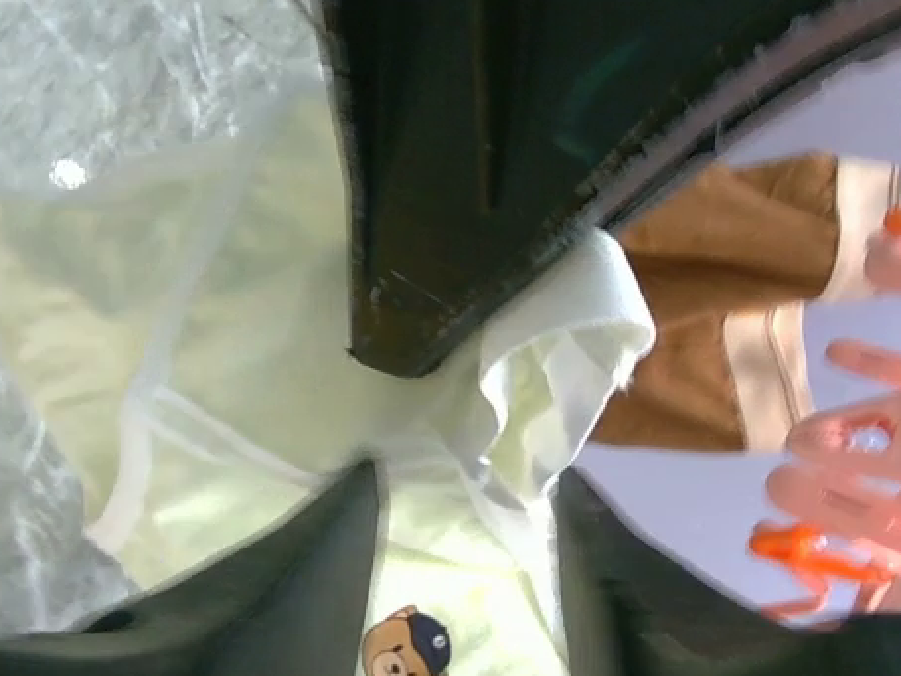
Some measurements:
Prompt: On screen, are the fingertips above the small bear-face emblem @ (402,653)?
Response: yes

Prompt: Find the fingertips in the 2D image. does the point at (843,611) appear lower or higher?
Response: lower

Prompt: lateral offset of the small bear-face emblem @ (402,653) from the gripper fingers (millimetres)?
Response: left by 16

